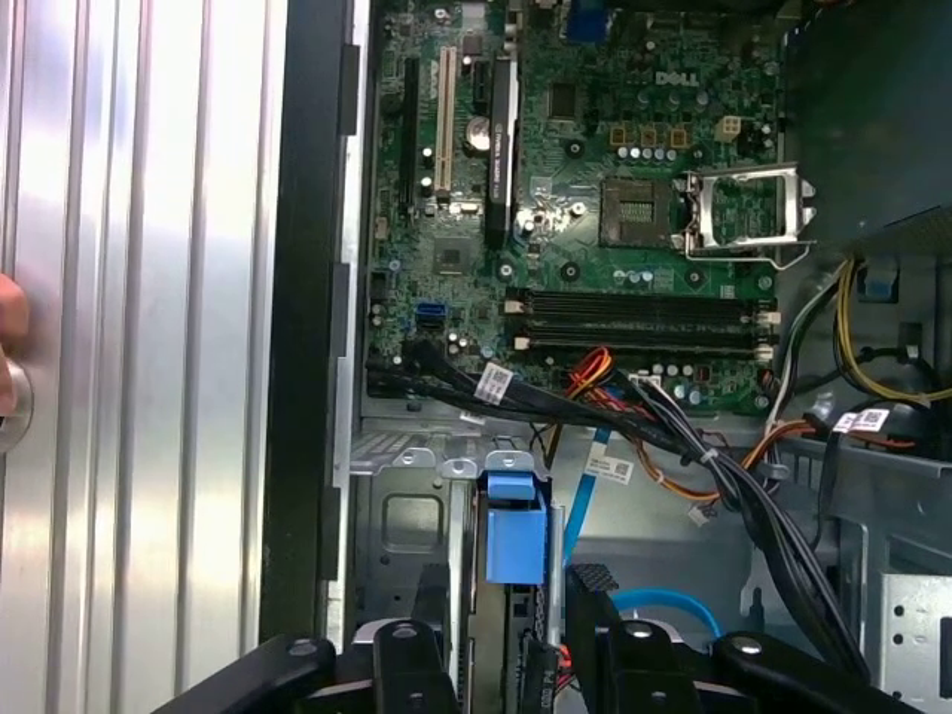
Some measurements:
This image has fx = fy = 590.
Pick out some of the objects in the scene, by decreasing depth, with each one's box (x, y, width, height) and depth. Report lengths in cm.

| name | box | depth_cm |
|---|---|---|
| green computer motherboard | [367, 0, 415, 414] | 35.5 |
| black RAM slot | [399, 58, 20, 159] | 35.2 |
| metal CPU socket bracket | [674, 164, 141, 107] | 35.1 |
| black RAM slot | [519, 324, 238, 34] | 34.4 |
| black RAM slot | [521, 292, 244, 35] | 34.4 |
| yellow cable | [631, 440, 89, 63] | 34.3 |
| yellow cable | [836, 259, 116, 143] | 33.9 |
| blue cable | [564, 428, 47, 139] | 31.3 |
| black cable bundle | [375, 341, 495, 340] | 25.1 |
| blue plastic latch | [485, 472, 64, 113] | 21.1 |

